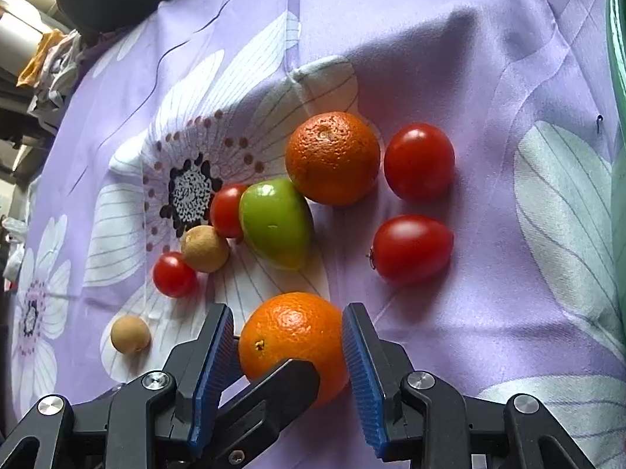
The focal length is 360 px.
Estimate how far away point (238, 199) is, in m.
0.183
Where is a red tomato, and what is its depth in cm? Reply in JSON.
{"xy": [418, 155], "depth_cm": 12.9}
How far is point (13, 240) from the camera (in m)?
0.807
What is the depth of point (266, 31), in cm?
22.3
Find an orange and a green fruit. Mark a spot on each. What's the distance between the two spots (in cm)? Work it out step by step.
Orange: at (334, 152), depth ≈ 14.6 cm
Green fruit: at (275, 218), depth ≈ 15.8 cm
Gap in the image plane ≈ 3.6 cm
Depth gap = 15.8 - 14.6 = 1.2 cm
Straight-line distance = sqrt(gap in the image plane^2 + depth gap^2) = sqrt(3.6^2 + 1.2^2) = 3.8 cm
